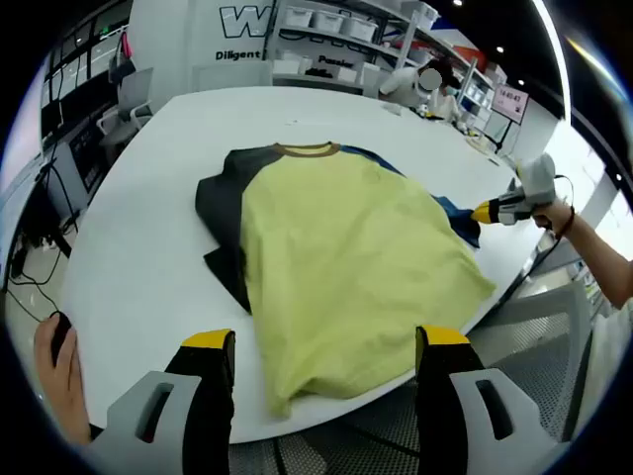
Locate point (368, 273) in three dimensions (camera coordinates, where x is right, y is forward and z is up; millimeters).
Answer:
(53, 232, -41)

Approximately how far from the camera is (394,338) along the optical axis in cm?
18.4

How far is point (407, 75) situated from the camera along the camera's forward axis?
3.833 ft

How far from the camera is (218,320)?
6.65 inches

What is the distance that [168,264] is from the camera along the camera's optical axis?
0.190m

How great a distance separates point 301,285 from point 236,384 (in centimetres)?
11.6

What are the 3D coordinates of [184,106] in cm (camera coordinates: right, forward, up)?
(-51.1, 54.1, 48.8)

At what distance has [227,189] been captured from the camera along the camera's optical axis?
0.256 meters

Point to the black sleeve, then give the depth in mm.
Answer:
[223, 213], 226 mm

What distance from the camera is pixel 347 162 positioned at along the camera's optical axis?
1.256 ft

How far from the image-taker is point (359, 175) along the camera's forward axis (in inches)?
14.30

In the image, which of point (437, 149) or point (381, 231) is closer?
point (381, 231)

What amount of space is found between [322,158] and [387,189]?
13.2 centimetres

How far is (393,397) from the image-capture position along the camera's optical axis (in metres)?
0.148

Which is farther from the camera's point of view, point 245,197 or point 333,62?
point 333,62

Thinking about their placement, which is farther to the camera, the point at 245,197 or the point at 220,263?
the point at 245,197

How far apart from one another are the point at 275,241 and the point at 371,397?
18.7 centimetres

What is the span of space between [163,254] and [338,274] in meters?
0.207
